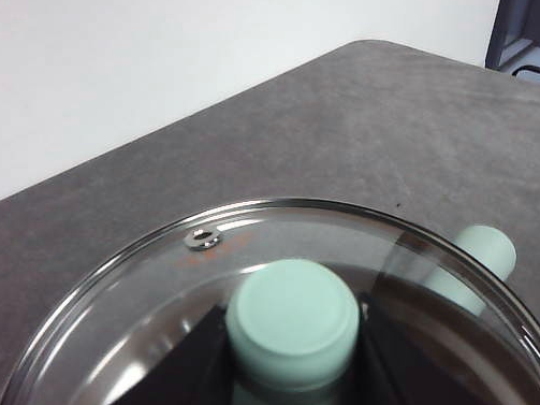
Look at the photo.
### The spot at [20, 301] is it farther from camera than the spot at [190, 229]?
Yep.

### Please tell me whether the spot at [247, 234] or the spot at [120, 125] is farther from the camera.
spot at [120, 125]

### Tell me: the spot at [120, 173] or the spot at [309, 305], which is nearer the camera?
spot at [309, 305]

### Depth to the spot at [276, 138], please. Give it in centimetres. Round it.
56

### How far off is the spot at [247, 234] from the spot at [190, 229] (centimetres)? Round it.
2

